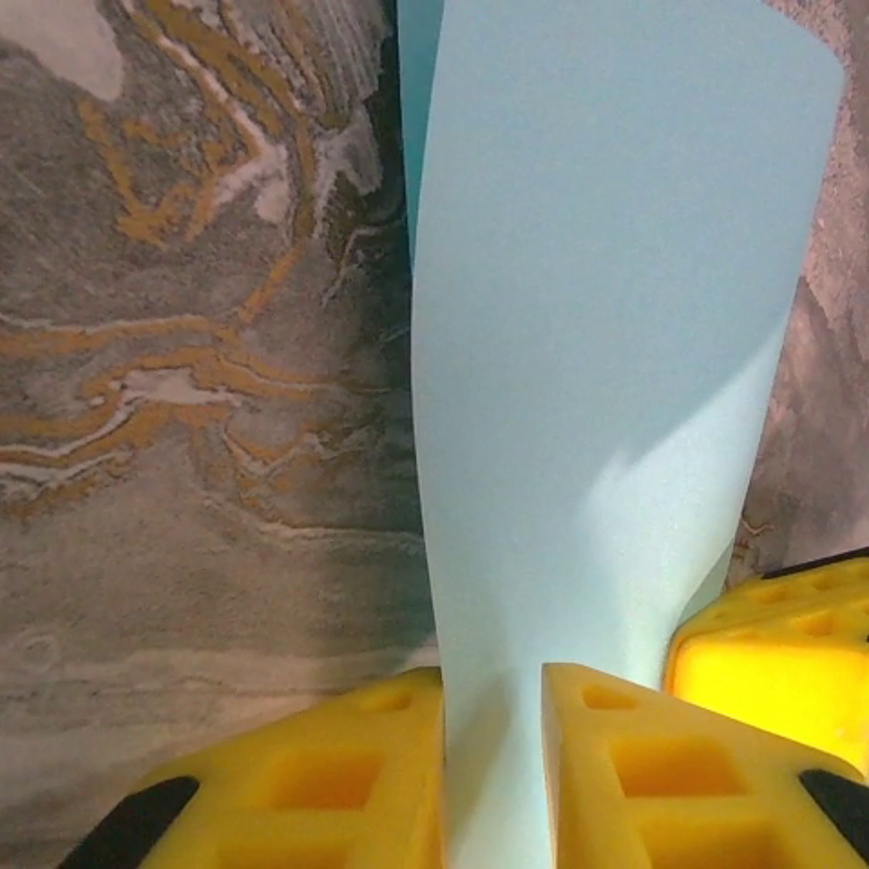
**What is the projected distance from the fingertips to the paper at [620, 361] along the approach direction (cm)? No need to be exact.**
4

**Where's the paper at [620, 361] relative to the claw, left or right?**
right

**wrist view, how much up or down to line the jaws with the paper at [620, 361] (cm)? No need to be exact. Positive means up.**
3

